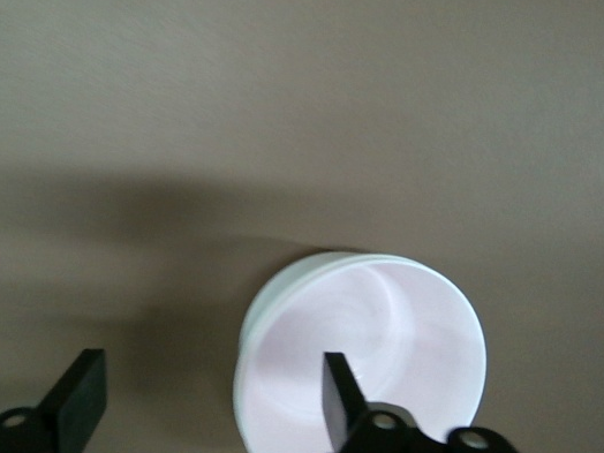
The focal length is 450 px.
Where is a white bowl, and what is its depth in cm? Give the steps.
Position in the image: (406, 330)
Opposite edges: (236, 377), (479, 327)
Apparent span = √((479 − 236)² + (377 − 327)²) = 248 px
True span ≈ 11.8 cm
Depth = focal length × true span ÷ apparent span = 450 × 11.8 ÷ 248 = 21.4 cm
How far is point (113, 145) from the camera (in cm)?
20.8
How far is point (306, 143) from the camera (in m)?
0.23
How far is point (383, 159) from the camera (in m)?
0.23
